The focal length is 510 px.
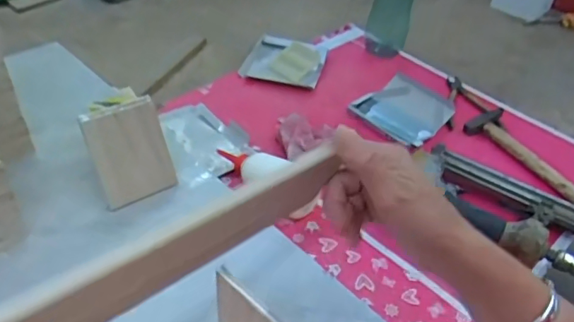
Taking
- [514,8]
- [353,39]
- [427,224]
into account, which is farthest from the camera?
[514,8]

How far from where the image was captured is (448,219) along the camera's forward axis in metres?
0.356

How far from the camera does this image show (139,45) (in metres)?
0.931

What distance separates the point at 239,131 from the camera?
0.743 m

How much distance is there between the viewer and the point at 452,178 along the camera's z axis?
670 mm

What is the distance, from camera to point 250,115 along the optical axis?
2.712 ft

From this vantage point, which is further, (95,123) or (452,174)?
(452,174)

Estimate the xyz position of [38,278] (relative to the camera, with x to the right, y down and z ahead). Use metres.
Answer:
(-0.267, 0.126, 0.543)

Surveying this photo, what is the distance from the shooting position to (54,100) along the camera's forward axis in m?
0.794

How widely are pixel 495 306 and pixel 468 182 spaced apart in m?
0.336

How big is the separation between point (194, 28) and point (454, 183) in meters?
0.542

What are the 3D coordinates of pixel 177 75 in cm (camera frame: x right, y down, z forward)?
(-19.0, -14.9, 87.6)

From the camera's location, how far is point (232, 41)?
3.116ft

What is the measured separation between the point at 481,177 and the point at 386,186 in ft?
1.263

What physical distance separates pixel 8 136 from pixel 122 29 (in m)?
0.371

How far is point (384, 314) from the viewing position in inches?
21.61

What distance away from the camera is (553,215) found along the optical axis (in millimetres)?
636

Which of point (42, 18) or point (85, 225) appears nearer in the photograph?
point (85, 225)

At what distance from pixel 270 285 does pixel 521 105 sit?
0.605 metres

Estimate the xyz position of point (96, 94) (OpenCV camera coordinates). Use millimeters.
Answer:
(-297, -103, 789)

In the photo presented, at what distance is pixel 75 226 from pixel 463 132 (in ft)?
1.919

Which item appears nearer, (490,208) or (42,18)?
(490,208)

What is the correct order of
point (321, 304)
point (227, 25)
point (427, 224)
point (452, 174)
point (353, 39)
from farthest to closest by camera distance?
point (353, 39), point (227, 25), point (452, 174), point (321, 304), point (427, 224)
